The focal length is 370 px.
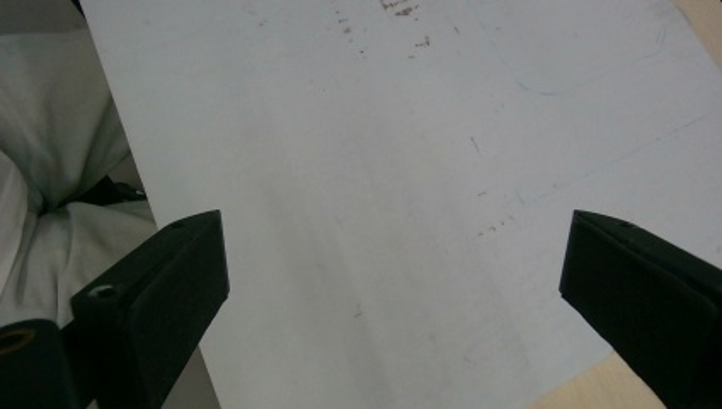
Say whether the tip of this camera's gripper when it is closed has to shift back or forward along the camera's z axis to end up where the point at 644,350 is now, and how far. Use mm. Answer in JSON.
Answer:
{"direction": "back", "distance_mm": 41}

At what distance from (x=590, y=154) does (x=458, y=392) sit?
8.52 inches

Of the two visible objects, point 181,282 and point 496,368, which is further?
point 496,368

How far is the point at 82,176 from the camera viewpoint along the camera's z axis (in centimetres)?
42.7

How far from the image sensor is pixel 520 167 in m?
0.29

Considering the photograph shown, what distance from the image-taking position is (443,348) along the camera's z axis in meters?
0.25

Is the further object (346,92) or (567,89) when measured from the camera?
(567,89)

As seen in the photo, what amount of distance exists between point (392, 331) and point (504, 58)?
0.24 meters

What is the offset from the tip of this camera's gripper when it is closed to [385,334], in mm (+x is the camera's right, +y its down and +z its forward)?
(8, 82, 137)

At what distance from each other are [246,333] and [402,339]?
4.07 inches

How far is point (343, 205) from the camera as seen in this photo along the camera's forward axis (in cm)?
26.8

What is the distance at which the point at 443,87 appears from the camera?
30.3 cm

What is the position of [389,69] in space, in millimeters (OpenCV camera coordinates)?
(23, -110, 300)

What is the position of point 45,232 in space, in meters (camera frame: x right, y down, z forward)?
(-0.304, 0.028, 0.354)

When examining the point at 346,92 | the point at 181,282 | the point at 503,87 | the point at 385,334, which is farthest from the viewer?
the point at 503,87

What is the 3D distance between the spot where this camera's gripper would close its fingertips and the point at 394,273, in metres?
0.15

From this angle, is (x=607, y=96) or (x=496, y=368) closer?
(x=496, y=368)

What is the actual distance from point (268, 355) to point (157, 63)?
8.92 inches

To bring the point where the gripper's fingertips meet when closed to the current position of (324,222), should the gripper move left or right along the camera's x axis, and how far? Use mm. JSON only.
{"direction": "left", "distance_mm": 34}

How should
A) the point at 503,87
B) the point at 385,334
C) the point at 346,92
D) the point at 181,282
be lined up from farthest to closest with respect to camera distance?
the point at 503,87 → the point at 346,92 → the point at 385,334 → the point at 181,282

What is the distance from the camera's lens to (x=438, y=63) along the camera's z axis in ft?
1.01

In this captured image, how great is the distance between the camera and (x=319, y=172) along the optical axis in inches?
10.68

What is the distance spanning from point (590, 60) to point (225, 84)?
314 millimetres

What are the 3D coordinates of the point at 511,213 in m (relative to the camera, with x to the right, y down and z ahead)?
(0.116, 0.008, 0.282)

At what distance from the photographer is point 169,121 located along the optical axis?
0.27 meters

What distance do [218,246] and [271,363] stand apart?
176mm

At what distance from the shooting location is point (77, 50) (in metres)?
0.40
